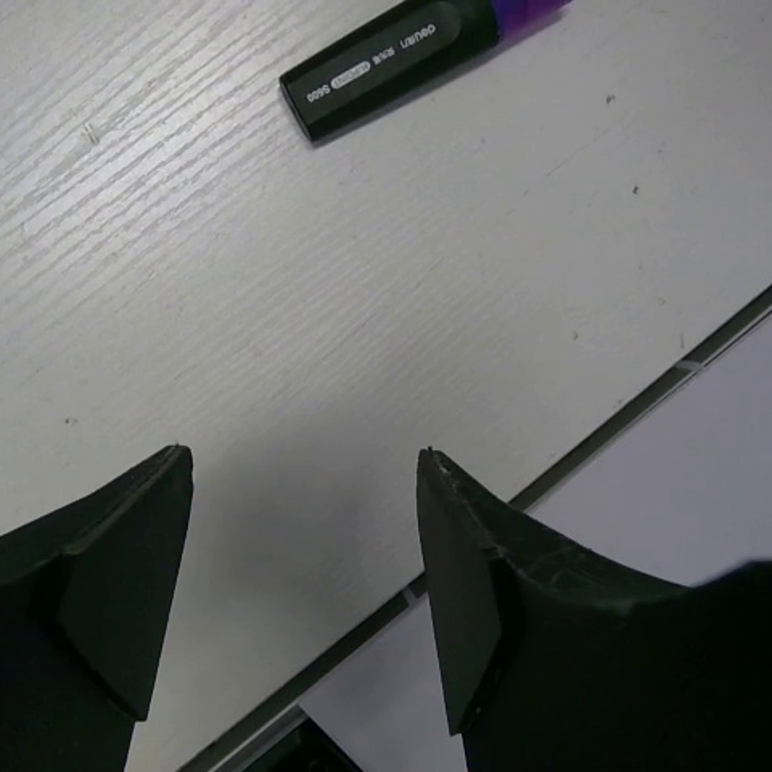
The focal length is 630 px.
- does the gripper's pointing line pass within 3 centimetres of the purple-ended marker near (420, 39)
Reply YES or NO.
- NO
